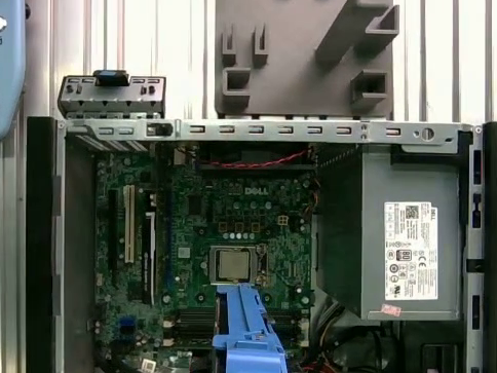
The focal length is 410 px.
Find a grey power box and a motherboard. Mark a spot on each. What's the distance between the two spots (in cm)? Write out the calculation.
Grey power box: at (387, 274), depth ≈ 31.9 cm
Motherboard: at (186, 226), depth ≈ 45.8 cm
Difference across the image ≈ 17.4 cm
Depth difference = 45.8 − 31.9 = 13.9 cm
Straight-line distance = √(difference across the image² + depth difference²) = √(17.4² + 13.9²) = 22.3 cm
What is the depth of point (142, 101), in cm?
34.0
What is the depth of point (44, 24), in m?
0.47
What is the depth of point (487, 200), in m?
0.31
